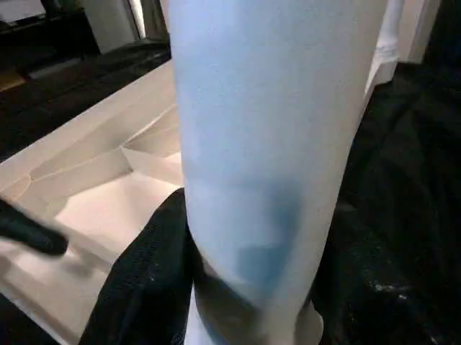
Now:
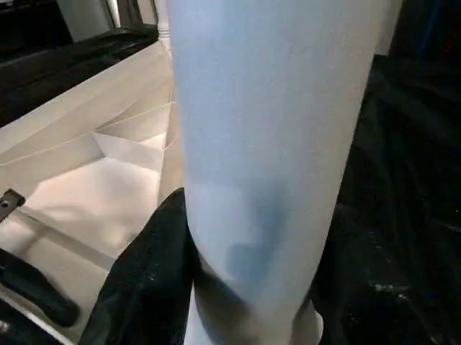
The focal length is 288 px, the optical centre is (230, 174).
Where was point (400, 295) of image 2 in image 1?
on the gripper
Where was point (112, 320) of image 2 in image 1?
on the gripper
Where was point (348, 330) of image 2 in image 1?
on the gripper
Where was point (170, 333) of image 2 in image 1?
on the gripper
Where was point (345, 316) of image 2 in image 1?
on the gripper
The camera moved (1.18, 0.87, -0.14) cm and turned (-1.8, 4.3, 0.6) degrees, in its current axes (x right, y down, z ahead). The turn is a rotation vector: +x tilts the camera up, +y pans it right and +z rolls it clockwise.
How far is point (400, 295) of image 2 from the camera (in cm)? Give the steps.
Same point in image 1: it moves with the camera, so can't triangulate
Depth ≈ 5.4 cm
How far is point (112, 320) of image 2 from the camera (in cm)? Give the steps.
Same point in image 1: it moves with the camera, so can't triangulate
Depth ≈ 5.0 cm
